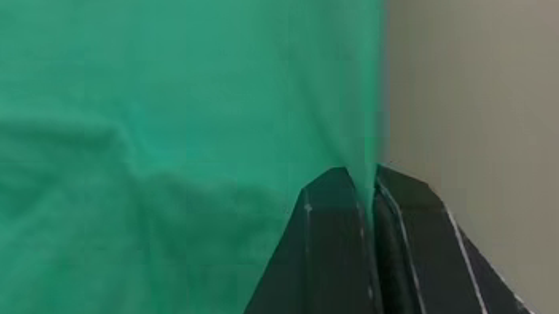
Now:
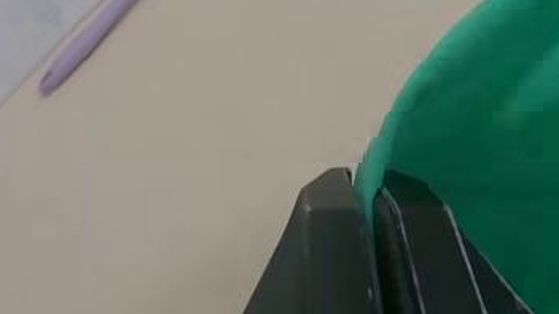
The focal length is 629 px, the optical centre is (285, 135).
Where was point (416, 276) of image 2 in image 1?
on the gripper
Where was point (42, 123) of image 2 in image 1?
out of view
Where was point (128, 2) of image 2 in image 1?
out of view
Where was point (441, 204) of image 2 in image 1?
on the gripper
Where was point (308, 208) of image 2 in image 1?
on the gripper
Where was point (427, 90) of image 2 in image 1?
moved
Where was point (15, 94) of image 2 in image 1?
out of view
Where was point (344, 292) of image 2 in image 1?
on the gripper
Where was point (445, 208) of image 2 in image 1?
on the gripper
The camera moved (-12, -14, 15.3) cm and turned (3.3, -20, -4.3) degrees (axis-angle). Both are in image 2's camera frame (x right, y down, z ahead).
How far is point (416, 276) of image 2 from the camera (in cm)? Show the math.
In image 1: it moves with the camera, so can't triangulate
Depth ≈ 6.5 cm
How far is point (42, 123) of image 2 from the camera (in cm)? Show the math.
In image 1: out of view, so can't triangulate
Depth ≈ 46.9 cm
